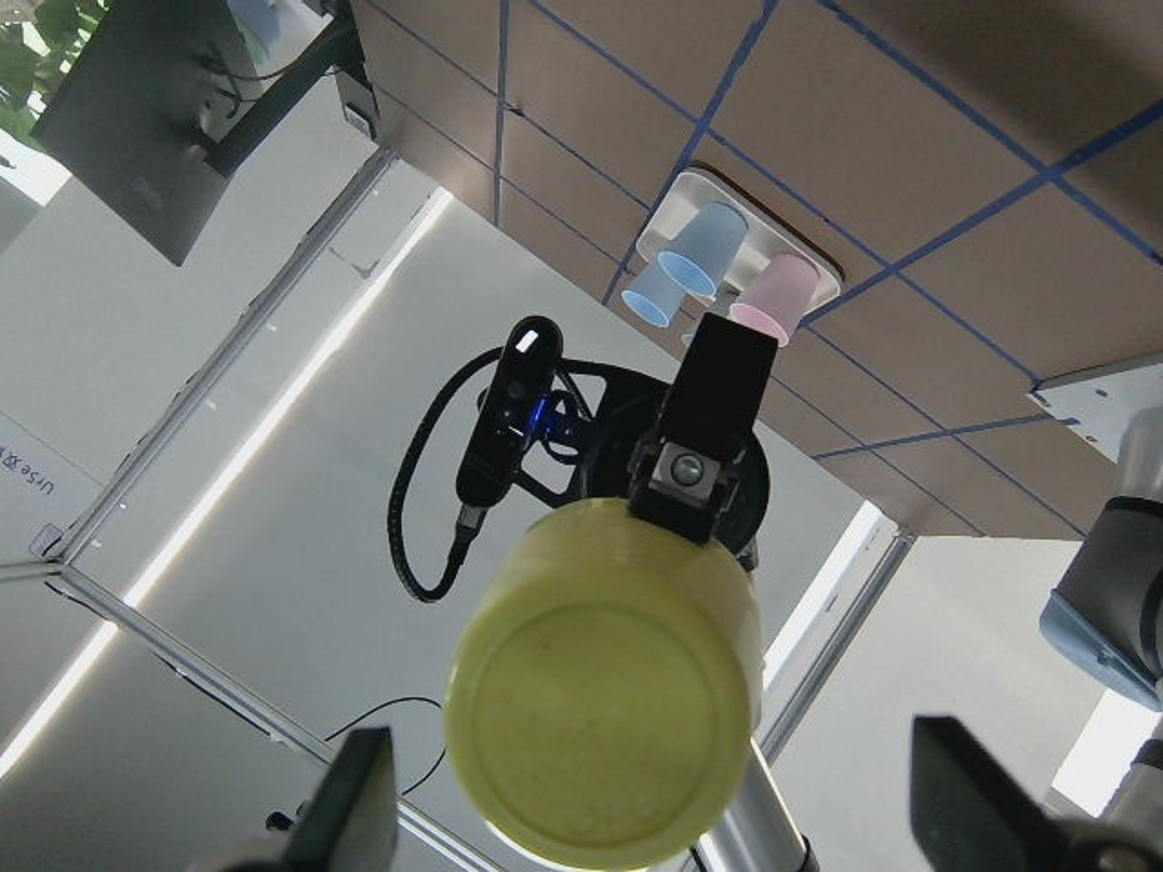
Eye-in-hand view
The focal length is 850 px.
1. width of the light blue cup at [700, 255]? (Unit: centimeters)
It's about 6.5 centimeters across.
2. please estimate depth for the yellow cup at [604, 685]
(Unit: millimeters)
About 178 millimeters.
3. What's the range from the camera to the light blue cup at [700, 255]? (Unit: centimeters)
91.8 centimeters.
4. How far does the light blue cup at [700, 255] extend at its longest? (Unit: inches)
Roughly 4.0 inches.
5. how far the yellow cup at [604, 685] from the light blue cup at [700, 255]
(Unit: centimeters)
I'd say 79.0 centimeters.
